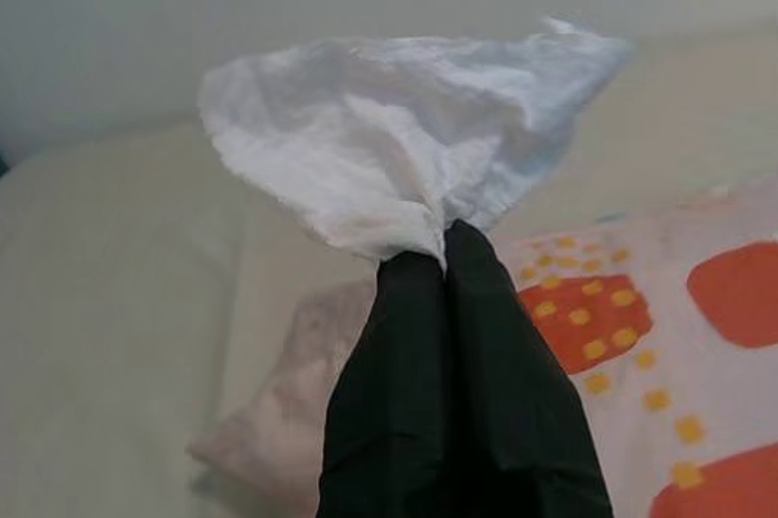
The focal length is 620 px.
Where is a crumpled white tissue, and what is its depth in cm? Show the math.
Location: (396, 140)
Edge pixels: (223, 163), (572, 132)
Size in pixels = sqrt((572 - 223)^2 + (163 - 132)^2) = 350 px
Actual size ≈ 6.7 cm
Distance = focal length * actual size / size in pixels = 620 * 6.7 / 350 = 11.9 cm
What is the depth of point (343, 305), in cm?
37.1
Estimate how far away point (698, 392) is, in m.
0.238
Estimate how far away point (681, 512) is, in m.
0.208
